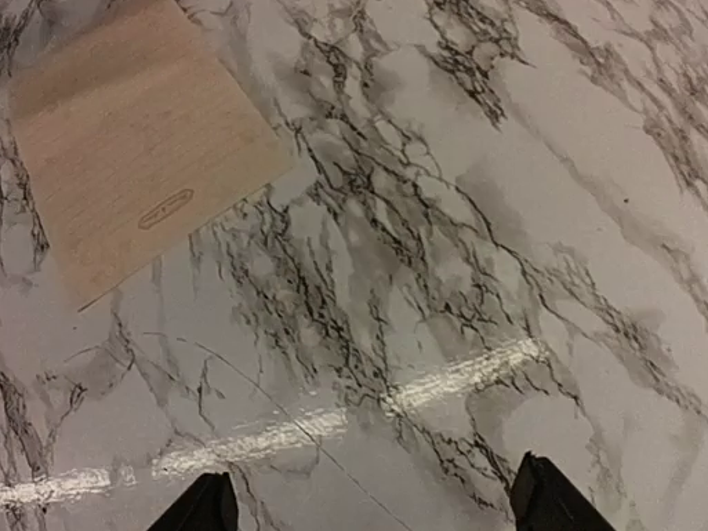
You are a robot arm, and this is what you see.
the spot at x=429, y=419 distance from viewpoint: 0.202 m
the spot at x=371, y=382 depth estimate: 0.207 m
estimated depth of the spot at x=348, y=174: 0.240 m
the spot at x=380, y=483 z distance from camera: 0.193 m
